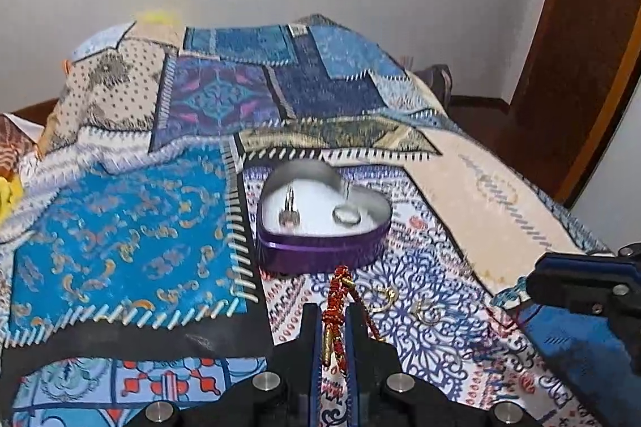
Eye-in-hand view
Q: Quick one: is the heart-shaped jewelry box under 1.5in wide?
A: no
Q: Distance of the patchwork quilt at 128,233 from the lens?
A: 9.5in
